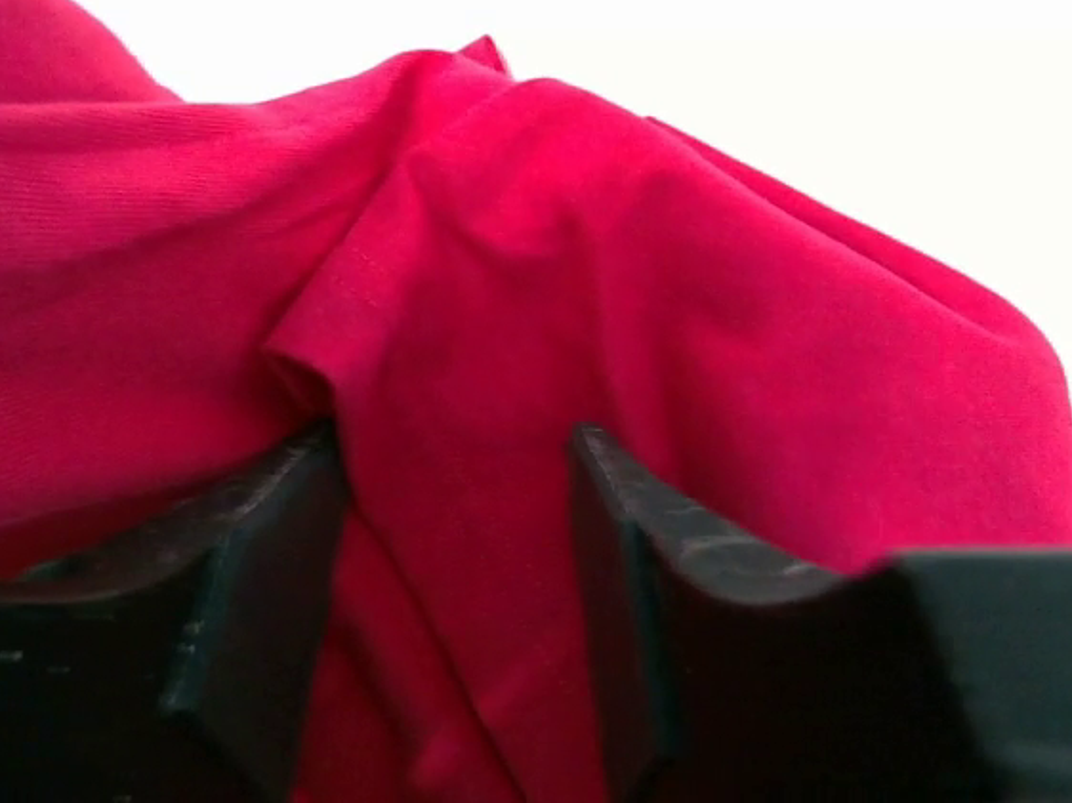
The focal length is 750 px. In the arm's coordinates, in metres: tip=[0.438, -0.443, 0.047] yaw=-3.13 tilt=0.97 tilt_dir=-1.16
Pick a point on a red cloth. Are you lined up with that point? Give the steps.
Red cloth: at (443, 254)
Going straight down, the gripper lands at: (454, 436)
Offset right in the picture ≈ 0.004 m
Offset up in the picture ≈ 0.035 m
Picture right, in the arm's axes = (cos(yaw), sin(yaw)) = (cos(-3.13), sin(-3.13)) = (-1.000, -0.012)
Picture up, in the arm's axes = (-sin(yaw), cos(yaw)) = (0.012, -1.000)
Move = offset right · picture right + offset up · picture up = 0.004 · (-1.000, -0.012) + 0.035 · (0.012, -1.000) = (-0.004, -0.035) m
Goal = tip + move = (0.438, -0.443) + (-0.004, -0.035) = (0.434, -0.478) m
Length of the move = √((-0.004)² + (-0.035)²) = 0.035 m
Lined up (within 0.02 m)? 0.035 ≥ 0.02, so no
